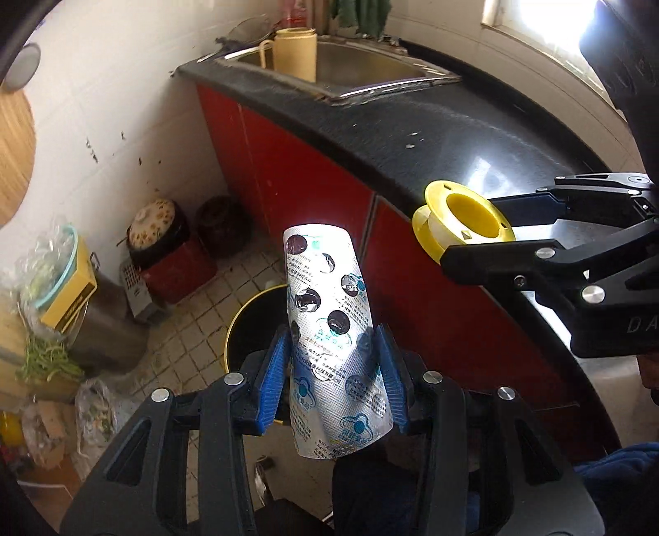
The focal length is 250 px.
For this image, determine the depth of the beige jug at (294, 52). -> 0.425 meters.
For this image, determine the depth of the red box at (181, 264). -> 0.826 meters.
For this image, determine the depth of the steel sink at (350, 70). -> 0.550 meters.
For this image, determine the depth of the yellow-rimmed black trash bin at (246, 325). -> 0.451 meters.
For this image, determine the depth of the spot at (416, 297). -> 0.369 meters.
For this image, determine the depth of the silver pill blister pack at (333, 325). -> 0.108 meters.
